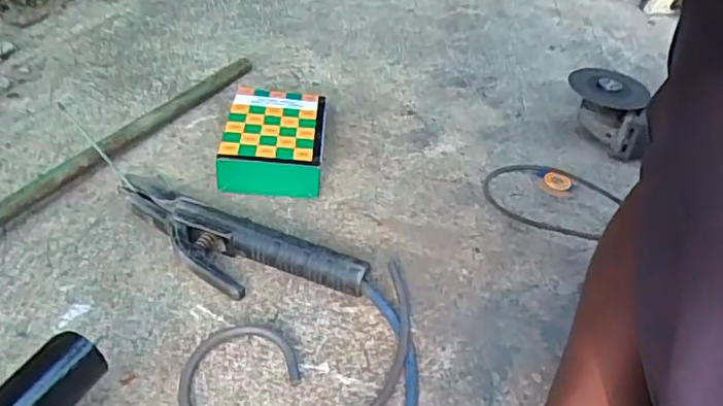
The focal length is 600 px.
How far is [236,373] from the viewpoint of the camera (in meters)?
0.498

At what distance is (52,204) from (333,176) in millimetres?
302

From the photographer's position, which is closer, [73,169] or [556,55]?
[73,169]

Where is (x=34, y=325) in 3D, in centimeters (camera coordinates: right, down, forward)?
(-28.2, 10.5, 51.7)

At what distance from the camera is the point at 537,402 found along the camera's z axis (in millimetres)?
510

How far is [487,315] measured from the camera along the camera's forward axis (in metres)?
0.577

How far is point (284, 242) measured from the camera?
569 millimetres

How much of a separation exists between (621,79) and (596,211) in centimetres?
20.2

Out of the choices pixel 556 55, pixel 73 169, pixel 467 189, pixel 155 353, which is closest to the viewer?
pixel 155 353

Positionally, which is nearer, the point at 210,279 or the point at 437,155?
the point at 210,279

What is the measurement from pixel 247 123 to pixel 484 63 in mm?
460

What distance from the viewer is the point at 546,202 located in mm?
718

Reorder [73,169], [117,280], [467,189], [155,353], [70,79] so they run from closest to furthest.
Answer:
[155,353]
[117,280]
[73,169]
[467,189]
[70,79]

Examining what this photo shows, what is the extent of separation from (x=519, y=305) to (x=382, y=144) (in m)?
0.282

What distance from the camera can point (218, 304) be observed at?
0.552m

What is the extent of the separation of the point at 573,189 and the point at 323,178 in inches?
12.09

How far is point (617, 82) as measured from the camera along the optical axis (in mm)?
781

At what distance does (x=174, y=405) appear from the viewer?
473mm

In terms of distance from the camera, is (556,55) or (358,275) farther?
(556,55)

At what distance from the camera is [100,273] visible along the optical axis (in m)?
0.565

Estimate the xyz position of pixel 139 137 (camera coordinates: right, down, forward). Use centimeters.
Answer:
(-26.3, -7.7, 71.1)

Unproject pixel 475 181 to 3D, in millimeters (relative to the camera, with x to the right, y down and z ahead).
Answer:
(140, -26, 737)

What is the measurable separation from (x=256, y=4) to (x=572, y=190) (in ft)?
2.059
